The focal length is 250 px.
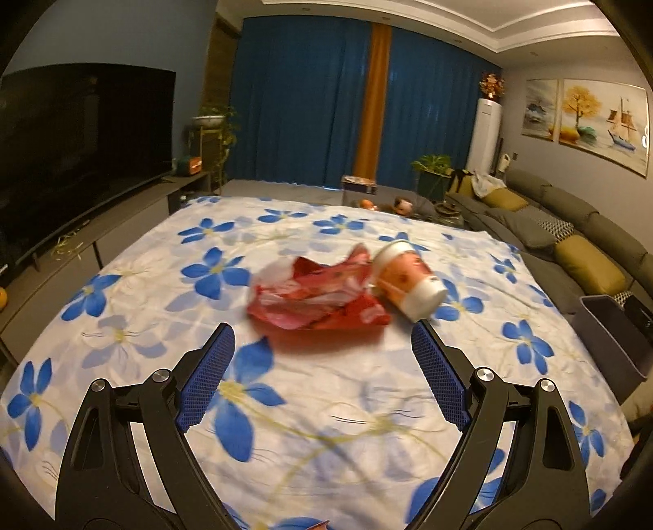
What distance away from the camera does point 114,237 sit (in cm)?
91.3

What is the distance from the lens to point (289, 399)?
0.566 feet

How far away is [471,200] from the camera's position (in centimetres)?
211.5

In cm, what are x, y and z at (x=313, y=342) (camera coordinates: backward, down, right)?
(-22.8, 7.9, -0.9)

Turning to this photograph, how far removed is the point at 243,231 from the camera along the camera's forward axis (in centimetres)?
41.2

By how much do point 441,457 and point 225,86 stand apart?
350.6 centimetres

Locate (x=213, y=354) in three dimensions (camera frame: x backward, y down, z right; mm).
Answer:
(-88, 38, -44)

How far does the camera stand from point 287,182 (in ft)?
10.374

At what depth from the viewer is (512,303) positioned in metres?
0.315

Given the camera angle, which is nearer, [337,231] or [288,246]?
[288,246]

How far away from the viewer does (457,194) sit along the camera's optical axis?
2.289m

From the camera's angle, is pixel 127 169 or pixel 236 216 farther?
pixel 127 169

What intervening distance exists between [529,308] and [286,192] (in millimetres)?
2766

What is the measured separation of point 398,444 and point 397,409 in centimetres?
3.3

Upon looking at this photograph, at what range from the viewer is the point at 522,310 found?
0.300 meters

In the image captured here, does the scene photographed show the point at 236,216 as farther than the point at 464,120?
No

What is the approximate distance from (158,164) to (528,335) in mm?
2060

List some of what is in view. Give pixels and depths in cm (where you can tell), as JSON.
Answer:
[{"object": "crumpled red wrapper", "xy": [316, 299], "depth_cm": 22.0}, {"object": "dark TV", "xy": [82, 138]}, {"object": "tipped paper cup", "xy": [408, 281], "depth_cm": 25.3}, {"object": "blue-flowered cloth", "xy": [327, 428], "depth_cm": 15.4}]
